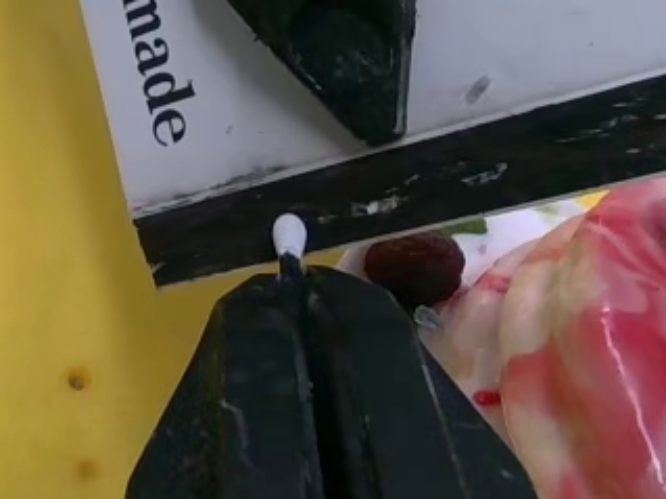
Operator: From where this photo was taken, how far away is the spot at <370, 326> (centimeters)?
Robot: 8.2 cm.
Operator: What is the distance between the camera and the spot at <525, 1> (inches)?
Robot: 4.0 in.
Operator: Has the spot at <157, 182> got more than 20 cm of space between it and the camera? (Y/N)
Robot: N.
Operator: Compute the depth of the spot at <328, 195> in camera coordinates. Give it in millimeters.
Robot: 115 mm.
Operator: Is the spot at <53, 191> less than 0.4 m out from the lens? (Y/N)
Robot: Y.
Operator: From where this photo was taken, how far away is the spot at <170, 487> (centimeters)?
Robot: 6.4 cm.
